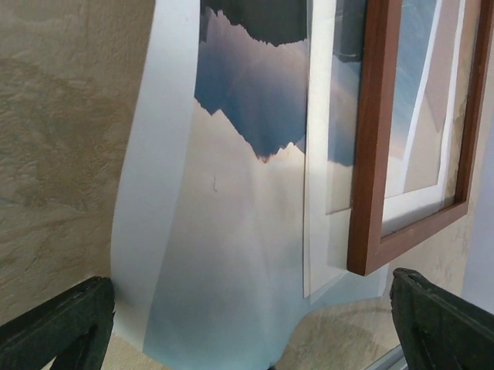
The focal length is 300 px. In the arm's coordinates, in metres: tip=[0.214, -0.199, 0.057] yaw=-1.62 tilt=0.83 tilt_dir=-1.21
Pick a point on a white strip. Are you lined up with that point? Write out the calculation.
White strip: at (157, 150)
Where the gripper would land if lowered vertically: (177, 256)
Gap right in the image: about -0.006 m
Gap up in the image: about 0.045 m
Image right, in the arm's axes = (cos(yaw), sin(yaw)) = (cos(-1.62), sin(-1.62)) = (-0.049, -0.999)
Image up, in the arm's axes = (-sin(yaw), cos(yaw)) = (0.999, -0.049)
Move = gap right * image right + gap up * image up = -0.006 * (-0.049, -0.999) + 0.045 * (0.999, -0.049) = (0.045, 0.004) m
Goal = tip + move = (0.214, -0.199) + (0.045, 0.004) = (0.259, -0.195) m
Length of the move = sqrt(0.045^2 + 0.004^2) = 0.045 m
Lined up (within 0.02 m)? 0.045 >= 0.02, so no
